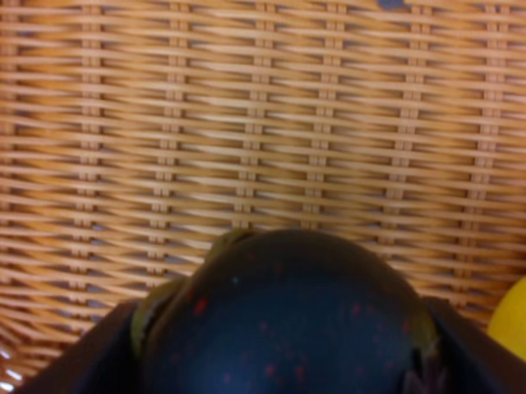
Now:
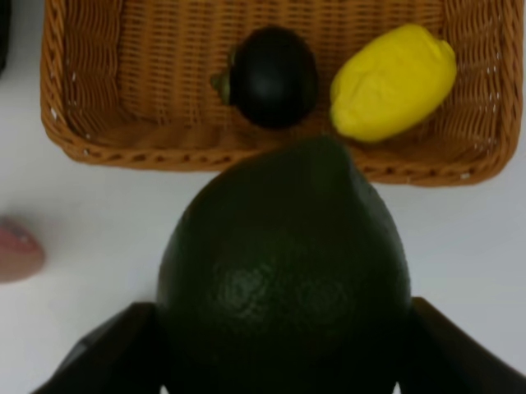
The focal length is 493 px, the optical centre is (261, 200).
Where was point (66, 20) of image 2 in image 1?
out of view
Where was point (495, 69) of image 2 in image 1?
out of view
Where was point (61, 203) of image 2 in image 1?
out of view
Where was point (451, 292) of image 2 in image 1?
out of view
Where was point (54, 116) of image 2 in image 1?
out of view
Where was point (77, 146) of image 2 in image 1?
out of view
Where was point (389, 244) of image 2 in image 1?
on the gripper
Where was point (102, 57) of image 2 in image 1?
out of view
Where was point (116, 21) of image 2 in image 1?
out of view
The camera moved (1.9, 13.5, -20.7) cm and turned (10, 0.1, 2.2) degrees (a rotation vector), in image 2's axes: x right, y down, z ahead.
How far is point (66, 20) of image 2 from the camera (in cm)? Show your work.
Same point in image 1: out of view, so can't triangulate
Estimated depth ≈ 31.2 cm
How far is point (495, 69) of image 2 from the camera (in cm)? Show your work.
Same point in image 1: out of view, so can't triangulate
Estimated depth ≈ 32.2 cm
